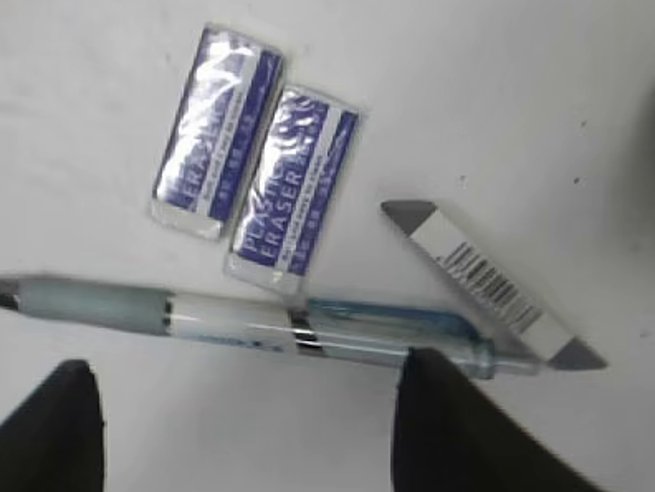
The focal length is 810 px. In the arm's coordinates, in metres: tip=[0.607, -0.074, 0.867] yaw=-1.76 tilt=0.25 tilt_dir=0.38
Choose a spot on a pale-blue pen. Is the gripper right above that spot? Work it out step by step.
Pale-blue pen: at (224, 318)
Going straight down, the gripper lands at: (289, 283)
Gap right in the image: about -0.016 m
Gap up in the image: about -0.010 m
Image right, in the arm's axes = (cos(yaw), sin(yaw)) = (cos(-1.76), sin(-1.76)) = (-0.188, -0.982)
Image up, in the arm's axes = (-sin(yaw), cos(yaw)) = (0.982, -0.188)
Move = gap right * image right + gap up * image up = -0.016 * (-0.188, -0.982) + (-0.010) * (0.982, -0.188) = (-0.007, 0.018) m
Target = tip + move = (0.607, -0.074) + (-0.007, 0.018) = (0.600, -0.056) m
Distance to move = sqrt((-0.007)^2 + 0.018^2) = 0.019 m
Lined up (within 0.02 m)? 0.019 < 0.02, so yes
